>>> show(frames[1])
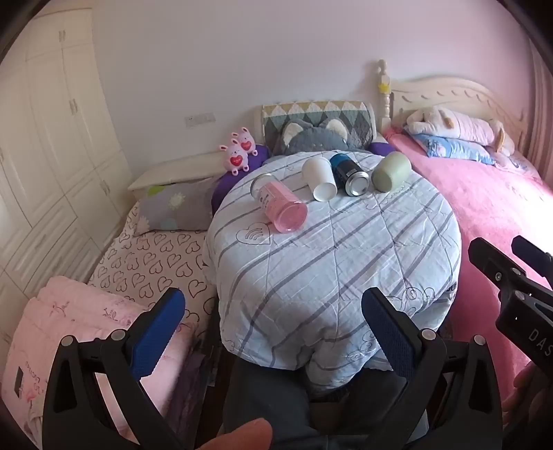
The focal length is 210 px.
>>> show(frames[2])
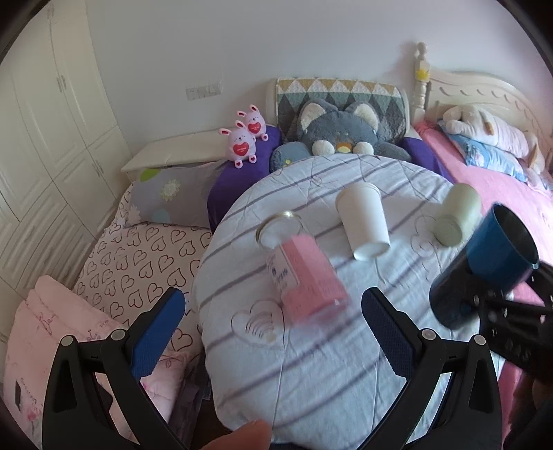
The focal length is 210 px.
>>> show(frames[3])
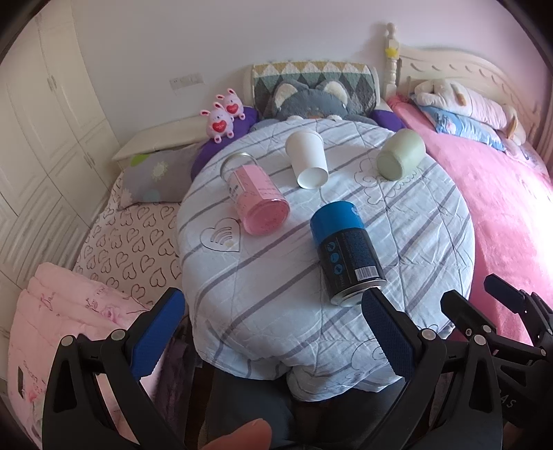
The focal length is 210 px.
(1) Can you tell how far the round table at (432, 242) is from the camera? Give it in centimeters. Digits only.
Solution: 24.7
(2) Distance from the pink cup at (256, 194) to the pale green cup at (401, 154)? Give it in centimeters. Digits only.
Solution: 26.2
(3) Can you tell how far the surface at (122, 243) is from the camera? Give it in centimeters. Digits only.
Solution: 91.1
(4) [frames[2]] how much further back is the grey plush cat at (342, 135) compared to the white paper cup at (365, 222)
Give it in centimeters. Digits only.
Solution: 55.9
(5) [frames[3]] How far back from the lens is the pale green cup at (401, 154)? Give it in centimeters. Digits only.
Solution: 30.5
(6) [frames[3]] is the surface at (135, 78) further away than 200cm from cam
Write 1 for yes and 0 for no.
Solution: 0
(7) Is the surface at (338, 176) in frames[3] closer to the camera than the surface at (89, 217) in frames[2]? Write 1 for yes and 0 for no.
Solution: 1
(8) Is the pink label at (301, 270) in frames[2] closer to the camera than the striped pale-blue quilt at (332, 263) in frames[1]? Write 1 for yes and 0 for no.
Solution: 1
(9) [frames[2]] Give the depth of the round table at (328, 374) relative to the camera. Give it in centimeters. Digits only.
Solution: 18.2
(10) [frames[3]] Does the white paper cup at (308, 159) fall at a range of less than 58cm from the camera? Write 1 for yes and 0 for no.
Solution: 1
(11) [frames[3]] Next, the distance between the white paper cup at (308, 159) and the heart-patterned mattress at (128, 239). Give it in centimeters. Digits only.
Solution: 101.1
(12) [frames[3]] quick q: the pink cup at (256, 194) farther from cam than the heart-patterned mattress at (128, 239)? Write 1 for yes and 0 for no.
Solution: 0
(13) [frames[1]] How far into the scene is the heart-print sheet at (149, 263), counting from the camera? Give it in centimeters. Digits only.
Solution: 98.9
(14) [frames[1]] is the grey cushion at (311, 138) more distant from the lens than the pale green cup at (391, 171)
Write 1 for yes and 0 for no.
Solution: 1
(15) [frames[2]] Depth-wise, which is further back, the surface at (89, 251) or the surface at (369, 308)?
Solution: surface at (89, 251)
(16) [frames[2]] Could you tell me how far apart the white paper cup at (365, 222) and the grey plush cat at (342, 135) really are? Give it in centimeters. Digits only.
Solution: 70.3
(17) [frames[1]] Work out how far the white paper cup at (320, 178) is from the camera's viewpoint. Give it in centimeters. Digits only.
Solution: 42.5
